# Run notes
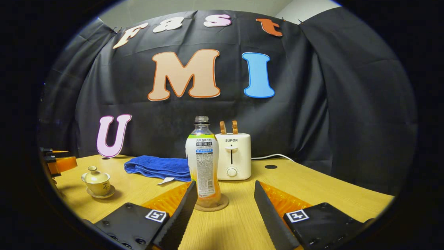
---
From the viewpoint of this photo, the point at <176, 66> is 0.562m away.
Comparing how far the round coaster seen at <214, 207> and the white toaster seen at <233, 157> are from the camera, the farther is the white toaster.
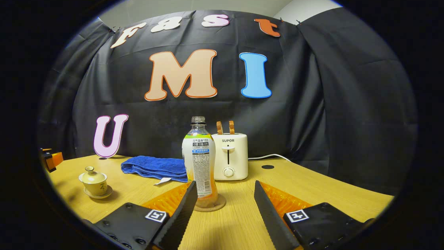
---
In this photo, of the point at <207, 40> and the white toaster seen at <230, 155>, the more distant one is the point at <207, 40>.
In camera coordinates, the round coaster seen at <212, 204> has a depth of 0.221m.
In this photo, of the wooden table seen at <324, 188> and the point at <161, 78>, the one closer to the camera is the wooden table seen at <324, 188>.
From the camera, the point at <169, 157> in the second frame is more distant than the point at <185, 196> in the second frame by 0.538m.
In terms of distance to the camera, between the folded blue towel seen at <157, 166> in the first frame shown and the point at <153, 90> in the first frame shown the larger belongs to the point at <153, 90> in the first frame shown.
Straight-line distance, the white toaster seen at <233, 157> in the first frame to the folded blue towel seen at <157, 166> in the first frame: 0.302m.
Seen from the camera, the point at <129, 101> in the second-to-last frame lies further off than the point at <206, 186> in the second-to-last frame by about 0.394m.
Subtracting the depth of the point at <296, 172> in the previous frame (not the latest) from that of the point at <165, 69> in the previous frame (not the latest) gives 0.160m.
